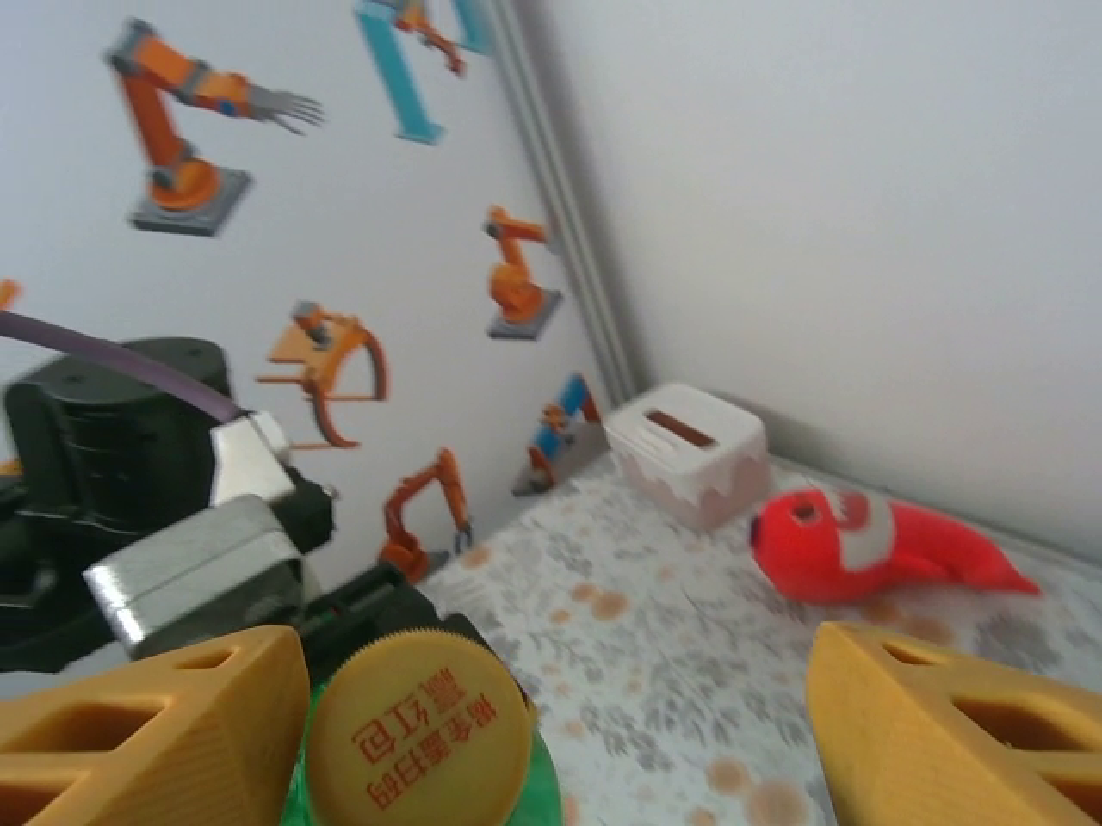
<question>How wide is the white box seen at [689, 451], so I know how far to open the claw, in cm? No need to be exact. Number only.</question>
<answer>17</answer>
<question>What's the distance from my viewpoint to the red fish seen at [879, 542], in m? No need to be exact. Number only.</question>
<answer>0.57</answer>
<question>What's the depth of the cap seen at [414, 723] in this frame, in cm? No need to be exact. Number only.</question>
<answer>9</answer>
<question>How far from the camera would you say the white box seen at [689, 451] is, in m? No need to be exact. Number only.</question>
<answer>0.75</answer>
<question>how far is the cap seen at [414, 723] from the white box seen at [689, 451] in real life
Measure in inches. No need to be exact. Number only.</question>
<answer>27</answer>
